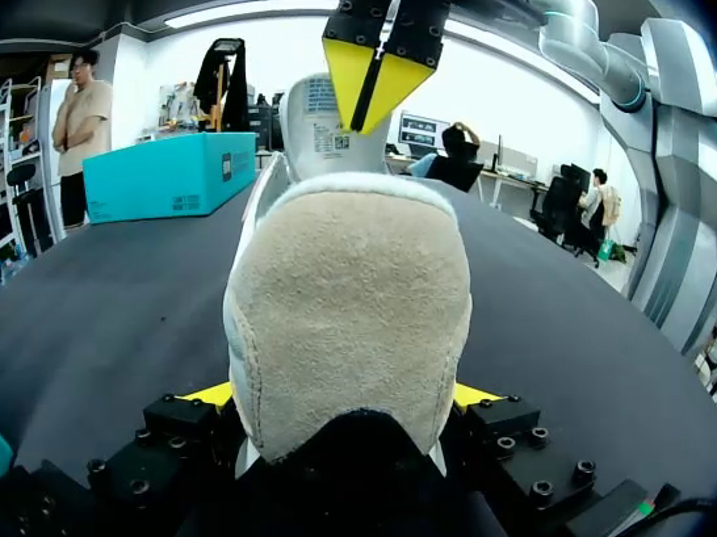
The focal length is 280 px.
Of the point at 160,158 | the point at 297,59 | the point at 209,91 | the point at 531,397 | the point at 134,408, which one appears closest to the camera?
the point at 134,408

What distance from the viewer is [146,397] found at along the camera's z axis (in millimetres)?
111

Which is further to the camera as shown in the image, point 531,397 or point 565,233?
point 565,233

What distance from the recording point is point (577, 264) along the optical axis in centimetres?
38.2

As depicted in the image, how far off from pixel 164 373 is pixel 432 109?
342.6 centimetres

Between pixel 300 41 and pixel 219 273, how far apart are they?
3.32 m

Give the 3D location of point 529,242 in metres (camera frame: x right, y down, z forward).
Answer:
(0.320, -0.051, 0.447)

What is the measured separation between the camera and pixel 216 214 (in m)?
0.42

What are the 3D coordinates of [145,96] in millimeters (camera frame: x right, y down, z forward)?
(-2671, -2253, 2230)

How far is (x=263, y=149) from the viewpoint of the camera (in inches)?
96.72

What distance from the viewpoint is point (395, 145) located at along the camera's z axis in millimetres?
2891

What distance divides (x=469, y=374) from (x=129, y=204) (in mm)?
558

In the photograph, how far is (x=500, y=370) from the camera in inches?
6.45

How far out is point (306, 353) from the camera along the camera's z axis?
5.8 cm

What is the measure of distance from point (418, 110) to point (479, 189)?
1.14 meters

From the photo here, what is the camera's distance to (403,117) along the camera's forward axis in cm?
278.1

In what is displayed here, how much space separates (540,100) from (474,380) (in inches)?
172.43

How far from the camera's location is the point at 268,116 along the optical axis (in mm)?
2319

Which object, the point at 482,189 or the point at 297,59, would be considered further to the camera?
the point at 482,189

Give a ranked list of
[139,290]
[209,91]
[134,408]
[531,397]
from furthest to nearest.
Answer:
[209,91], [139,290], [531,397], [134,408]

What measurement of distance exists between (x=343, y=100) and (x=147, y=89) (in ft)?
13.36

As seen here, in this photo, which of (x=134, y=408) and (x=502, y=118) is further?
(x=502, y=118)

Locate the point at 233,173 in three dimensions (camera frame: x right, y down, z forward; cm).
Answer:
(-26.0, -20.1, 51.8)
